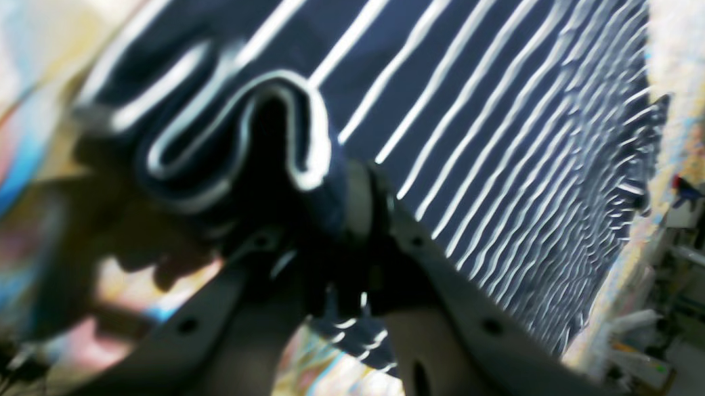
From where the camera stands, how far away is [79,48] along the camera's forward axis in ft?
0.30

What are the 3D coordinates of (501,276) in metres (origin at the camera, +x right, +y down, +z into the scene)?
(0.133, 0.070, 0.327)

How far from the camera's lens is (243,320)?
0.227 ft

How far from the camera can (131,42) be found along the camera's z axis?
0.10 metres

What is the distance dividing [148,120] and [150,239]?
1.49 inches

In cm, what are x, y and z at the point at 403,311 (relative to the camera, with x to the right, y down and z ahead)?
(1.2, 2.8, 8.9)

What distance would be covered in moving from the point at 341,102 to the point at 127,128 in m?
0.08

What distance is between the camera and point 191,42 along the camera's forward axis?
0.11m

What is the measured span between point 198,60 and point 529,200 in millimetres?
281

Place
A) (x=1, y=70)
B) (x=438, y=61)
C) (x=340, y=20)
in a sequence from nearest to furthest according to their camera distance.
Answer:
(x=1, y=70)
(x=340, y=20)
(x=438, y=61)

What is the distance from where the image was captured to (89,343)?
115 mm

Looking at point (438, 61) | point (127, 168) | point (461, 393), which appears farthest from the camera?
point (438, 61)

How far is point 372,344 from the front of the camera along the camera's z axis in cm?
22.4

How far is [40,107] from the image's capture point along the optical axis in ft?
0.30

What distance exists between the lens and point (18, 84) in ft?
0.29

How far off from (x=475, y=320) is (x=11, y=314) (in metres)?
0.12

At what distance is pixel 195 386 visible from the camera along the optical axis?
52mm

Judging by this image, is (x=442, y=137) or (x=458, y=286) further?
(x=442, y=137)

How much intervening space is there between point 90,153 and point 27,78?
22mm

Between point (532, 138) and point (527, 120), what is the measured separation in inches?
0.79

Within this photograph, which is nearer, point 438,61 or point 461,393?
point 461,393

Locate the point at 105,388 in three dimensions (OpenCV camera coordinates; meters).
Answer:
(-0.035, 0.027, 0.050)

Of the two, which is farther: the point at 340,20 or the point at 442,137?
the point at 442,137
